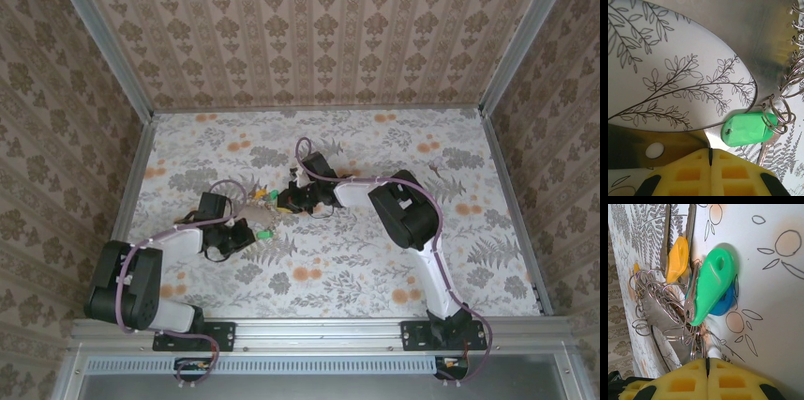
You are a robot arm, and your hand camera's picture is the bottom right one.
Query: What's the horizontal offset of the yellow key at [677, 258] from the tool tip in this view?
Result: Left: 0.019 m
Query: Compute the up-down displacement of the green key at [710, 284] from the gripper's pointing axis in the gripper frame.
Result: Up: 0.047 m
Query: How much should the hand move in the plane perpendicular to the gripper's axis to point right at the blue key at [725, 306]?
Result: Right: 0.009 m and up: 0.037 m
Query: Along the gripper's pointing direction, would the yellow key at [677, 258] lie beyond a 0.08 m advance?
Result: Nope
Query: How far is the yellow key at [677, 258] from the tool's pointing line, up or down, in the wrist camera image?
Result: Up: 0.054 m
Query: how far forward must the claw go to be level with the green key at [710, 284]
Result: Approx. 0.007 m
